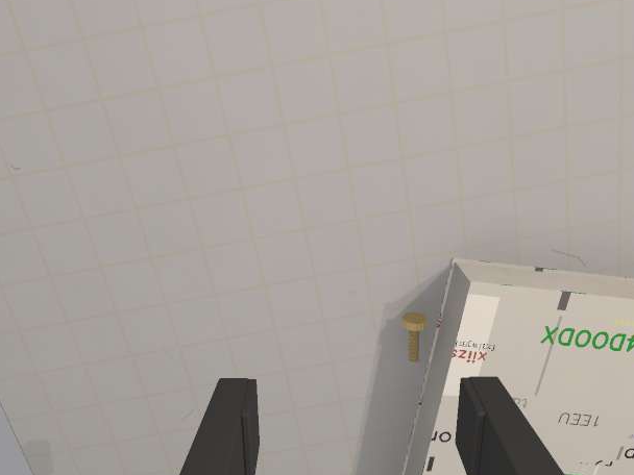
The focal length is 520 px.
Q: Say whether point (613, 33) is located less than 52 centimetres from the camera that shot this. Answer yes or no.
A: Yes
Q: Find the depth of the book near (545, 365). [cm] Leave out the unit.
A: 27.9
Q: How much distance separates the camera from point (365, 173) (cm)? Leave out the unit.
A: 27.3
Q: Could you check if the bolt near (414, 326) is closer to the camera than 40 centimetres? Answer yes or no.
A: Yes
Q: the depth at point (167, 307) (cm)? Leave out the unit.
A: 29.5
Q: Work out how far point (41, 150) is from point (95, 285). [cm] Leave out the unit.
A: 7.7
